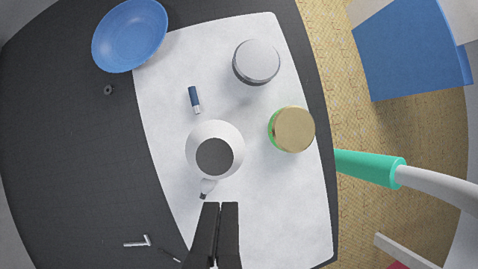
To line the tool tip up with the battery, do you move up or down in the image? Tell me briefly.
Head up to aim at the battery.
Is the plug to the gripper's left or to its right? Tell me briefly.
That's left.
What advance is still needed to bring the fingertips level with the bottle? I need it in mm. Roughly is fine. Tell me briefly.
The bottle: 55 millimeters.
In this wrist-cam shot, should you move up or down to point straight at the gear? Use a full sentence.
It has to go up to point at the gear.
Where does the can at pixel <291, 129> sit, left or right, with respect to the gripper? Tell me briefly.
Right, that's it.
